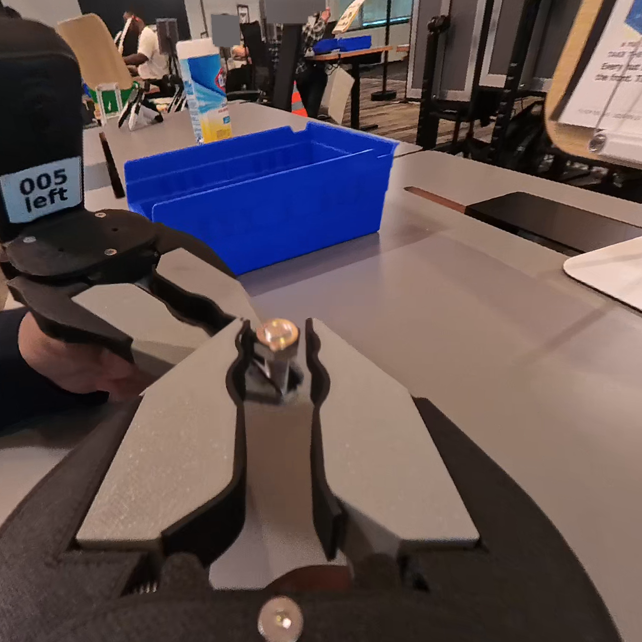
camera-to-surface at x=173, y=36 distance:
409 cm
lens-to-surface at x=23, y=214 distance:
18 cm
the surface at x=29, y=531 distance from viewpoint:
6 cm
the surface at x=626, y=311 z-depth:
36 cm
closer to camera (the surface at x=185, y=155 vs the surface at x=621, y=512):
The surface at x=621, y=512
distance from camera to the surface at x=598, y=451:
24 cm
